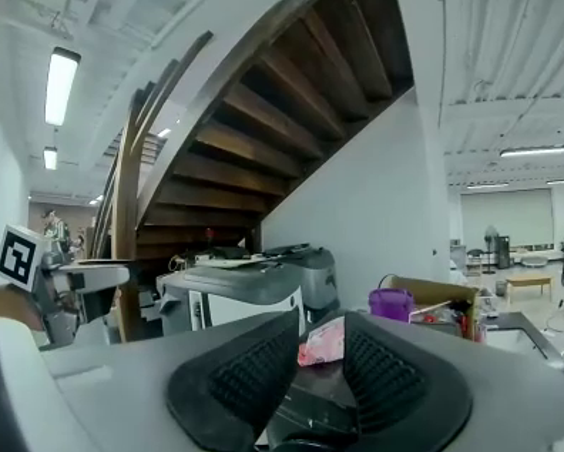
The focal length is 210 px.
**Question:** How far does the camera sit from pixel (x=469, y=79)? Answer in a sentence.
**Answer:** By my estimate, pixel (x=469, y=79) is 4.0 ft from the camera.

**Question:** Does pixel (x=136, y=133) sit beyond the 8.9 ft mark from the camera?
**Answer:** No

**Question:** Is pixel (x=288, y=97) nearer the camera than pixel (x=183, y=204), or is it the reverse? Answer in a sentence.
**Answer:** Depth-wise, of pixel (x=288, y=97) and pixel (x=183, y=204), the nearer is pixel (x=288, y=97).

